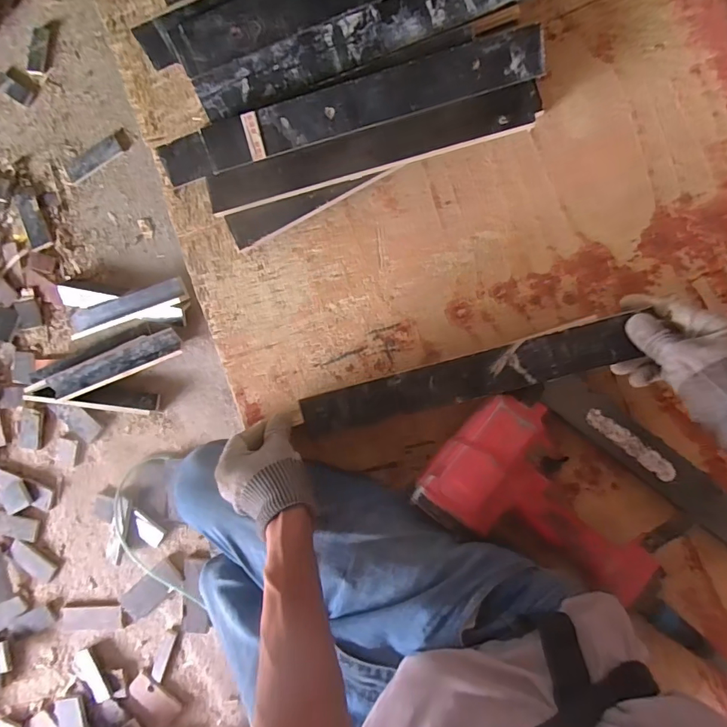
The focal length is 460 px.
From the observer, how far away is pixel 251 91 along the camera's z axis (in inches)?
20.41

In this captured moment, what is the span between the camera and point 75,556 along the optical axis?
1.399 m

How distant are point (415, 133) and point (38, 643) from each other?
5.809 ft

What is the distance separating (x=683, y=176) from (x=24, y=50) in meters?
1.832

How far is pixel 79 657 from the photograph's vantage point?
54.17 inches

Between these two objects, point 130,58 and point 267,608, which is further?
point 130,58

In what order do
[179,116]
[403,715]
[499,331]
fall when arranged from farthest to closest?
1. [179,116]
2. [499,331]
3. [403,715]

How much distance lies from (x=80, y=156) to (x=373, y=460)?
1384 mm

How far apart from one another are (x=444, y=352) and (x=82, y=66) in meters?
1.531

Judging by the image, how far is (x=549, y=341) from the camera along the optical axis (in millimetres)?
466

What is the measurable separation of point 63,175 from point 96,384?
64.5cm

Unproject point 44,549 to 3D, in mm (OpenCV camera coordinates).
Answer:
(-984, 573, 1406)

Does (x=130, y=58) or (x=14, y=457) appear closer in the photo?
(x=130, y=58)

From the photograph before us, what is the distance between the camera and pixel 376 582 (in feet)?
1.474

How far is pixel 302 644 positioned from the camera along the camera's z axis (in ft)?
1.203

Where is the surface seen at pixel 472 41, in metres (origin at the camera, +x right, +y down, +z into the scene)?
(0.113, -0.334, 0.473)

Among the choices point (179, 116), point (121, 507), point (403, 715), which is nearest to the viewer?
point (403, 715)

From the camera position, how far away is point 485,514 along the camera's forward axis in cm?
47.9

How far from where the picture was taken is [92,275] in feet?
4.458

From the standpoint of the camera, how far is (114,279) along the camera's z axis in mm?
1343

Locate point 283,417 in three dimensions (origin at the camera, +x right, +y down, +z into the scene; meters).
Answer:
(-0.092, 0.062, 0.527)

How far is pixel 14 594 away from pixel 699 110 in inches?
77.25

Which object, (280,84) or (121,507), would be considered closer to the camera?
(280,84)
